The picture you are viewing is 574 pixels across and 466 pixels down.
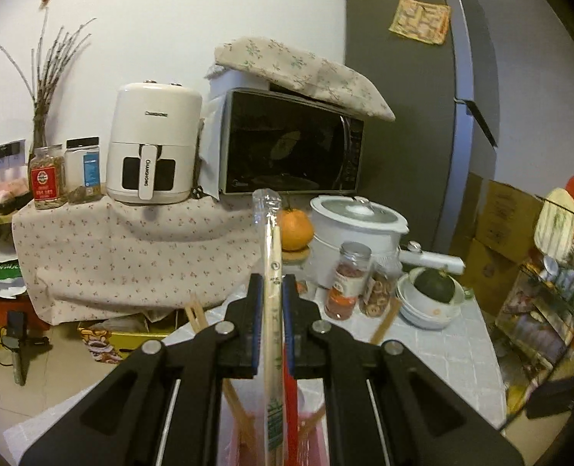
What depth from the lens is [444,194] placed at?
64.4cm

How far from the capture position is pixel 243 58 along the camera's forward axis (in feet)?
1.20

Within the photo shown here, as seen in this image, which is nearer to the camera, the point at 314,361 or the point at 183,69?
the point at 314,361

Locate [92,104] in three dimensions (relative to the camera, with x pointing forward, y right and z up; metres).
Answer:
(0.466, -0.607, 0.401)

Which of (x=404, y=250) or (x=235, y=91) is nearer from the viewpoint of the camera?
(x=235, y=91)

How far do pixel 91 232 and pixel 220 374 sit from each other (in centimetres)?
54.2

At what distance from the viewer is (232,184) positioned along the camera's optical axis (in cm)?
51.6

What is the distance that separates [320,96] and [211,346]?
0.62 m

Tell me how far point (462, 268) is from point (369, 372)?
23.32 inches

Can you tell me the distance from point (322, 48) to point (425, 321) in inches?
42.54

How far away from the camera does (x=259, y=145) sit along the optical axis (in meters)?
0.52

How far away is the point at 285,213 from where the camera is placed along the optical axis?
0.40m

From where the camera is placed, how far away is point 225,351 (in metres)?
0.07

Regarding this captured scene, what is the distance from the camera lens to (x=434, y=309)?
381 millimetres

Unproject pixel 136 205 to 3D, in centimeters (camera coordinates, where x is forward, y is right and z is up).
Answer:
(46.7, -34.9, 6.1)

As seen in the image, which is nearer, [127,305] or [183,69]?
[127,305]

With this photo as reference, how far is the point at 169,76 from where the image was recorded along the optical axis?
0.57 metres

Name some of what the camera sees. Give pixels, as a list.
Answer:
- pink holder (313, 437)
